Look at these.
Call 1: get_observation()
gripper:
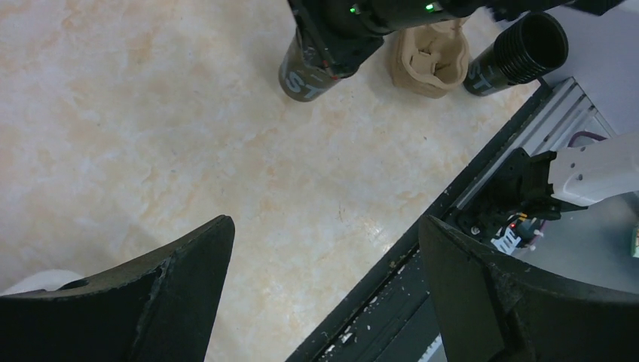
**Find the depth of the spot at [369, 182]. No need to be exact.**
I'd say 510 mm.

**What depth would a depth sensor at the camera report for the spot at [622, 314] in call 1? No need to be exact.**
47 mm.

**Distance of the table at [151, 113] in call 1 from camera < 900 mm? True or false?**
True

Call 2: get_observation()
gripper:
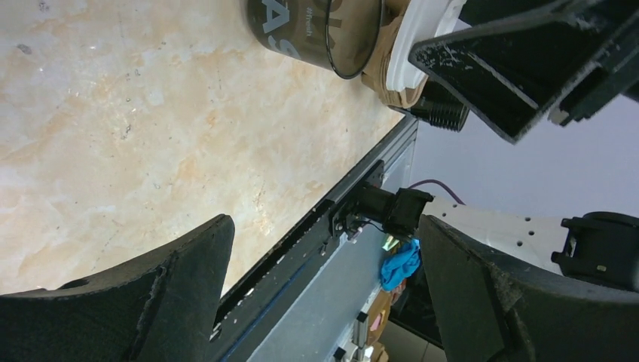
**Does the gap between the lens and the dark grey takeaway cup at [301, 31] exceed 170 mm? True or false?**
True

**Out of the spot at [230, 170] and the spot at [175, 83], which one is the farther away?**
It would be the spot at [230, 170].

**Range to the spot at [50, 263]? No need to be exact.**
Around 211 mm.

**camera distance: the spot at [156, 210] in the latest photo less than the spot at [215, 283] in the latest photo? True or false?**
False

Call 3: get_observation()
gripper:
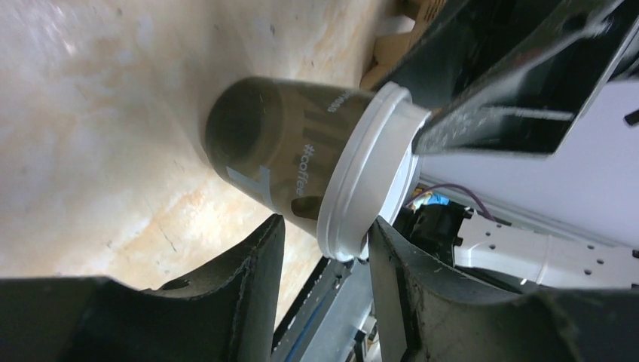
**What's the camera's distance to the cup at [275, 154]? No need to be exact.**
145 mm.

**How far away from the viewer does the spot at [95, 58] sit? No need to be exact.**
Depth: 120 mm.

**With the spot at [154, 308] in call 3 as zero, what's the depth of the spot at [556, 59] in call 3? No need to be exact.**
110 mm more distance.

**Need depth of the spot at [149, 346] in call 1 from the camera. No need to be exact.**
Roughly 79 mm.

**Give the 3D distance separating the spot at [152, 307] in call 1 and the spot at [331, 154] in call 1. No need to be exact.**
~428 mm

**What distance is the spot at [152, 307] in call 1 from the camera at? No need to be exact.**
80 mm, roughly.

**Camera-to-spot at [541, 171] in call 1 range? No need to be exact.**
It's roughly 441 mm from the lens.

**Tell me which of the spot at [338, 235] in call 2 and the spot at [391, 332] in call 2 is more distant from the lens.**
The spot at [391, 332] in call 2 is further away.

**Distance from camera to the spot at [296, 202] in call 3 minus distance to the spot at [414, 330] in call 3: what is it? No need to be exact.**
About 73 mm further away.

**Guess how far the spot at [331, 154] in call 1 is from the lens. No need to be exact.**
I'd say 499 mm.

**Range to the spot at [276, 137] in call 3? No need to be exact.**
That's 146 mm.

